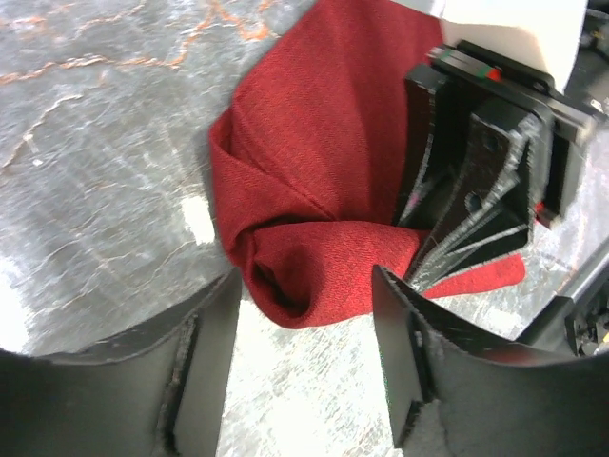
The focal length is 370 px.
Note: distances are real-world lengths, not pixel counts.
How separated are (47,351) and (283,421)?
0.408 ft

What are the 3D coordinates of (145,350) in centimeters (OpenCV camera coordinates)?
(-3.2, 2.3, 7.2)

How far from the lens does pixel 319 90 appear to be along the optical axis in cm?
21.1

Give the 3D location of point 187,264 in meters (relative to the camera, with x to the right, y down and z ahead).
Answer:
(-0.058, 0.016, 0.176)

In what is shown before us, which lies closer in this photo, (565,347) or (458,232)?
(458,232)

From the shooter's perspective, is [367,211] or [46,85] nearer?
[46,85]

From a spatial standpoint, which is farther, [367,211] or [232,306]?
[367,211]

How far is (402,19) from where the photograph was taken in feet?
0.81

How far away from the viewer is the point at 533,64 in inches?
5.56

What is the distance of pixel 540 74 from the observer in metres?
0.14

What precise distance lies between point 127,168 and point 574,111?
17.8cm

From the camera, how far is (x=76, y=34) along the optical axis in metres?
0.15

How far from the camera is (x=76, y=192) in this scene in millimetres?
149

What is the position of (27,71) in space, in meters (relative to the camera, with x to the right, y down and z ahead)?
(-0.106, -0.059, 0.139)

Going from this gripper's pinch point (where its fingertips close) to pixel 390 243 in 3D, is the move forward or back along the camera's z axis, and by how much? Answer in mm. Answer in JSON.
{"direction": "forward", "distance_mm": 44}

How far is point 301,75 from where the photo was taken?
8.04 inches

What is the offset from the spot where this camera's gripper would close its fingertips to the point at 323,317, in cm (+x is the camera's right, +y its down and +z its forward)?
(0.8, 2.1, 2.1)

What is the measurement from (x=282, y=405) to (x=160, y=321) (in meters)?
0.14

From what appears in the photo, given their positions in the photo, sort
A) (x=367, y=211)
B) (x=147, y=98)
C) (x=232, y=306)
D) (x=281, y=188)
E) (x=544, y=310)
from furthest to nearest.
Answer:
(x=544, y=310), (x=367, y=211), (x=281, y=188), (x=147, y=98), (x=232, y=306)

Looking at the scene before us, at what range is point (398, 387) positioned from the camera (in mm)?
104

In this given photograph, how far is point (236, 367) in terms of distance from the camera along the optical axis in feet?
0.63

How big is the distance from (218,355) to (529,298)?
1.154 feet

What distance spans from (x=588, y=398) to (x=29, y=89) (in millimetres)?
182

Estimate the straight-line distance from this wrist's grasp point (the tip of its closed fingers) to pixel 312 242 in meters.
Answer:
0.03

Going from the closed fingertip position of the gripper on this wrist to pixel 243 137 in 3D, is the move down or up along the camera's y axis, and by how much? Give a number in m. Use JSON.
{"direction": "up", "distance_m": 0.064}

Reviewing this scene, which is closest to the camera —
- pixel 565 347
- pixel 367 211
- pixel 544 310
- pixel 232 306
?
pixel 232 306

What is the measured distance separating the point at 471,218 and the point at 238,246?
0.11 metres
